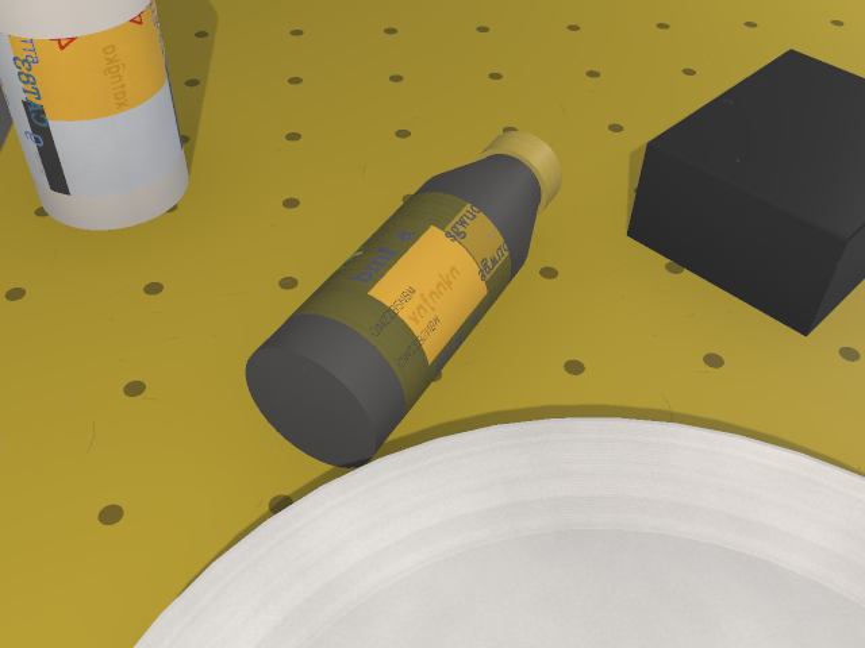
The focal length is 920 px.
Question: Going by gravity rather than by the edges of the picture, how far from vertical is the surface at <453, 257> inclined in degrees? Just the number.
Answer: 56

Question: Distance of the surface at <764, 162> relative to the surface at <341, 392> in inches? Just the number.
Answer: 6.5

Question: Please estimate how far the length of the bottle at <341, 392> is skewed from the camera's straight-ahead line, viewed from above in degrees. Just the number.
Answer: 29

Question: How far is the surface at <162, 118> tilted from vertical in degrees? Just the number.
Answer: 0

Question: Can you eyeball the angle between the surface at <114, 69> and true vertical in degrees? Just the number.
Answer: 0

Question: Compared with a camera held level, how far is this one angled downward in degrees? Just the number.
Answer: 44

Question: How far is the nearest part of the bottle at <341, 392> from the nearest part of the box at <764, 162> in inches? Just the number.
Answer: 1.0

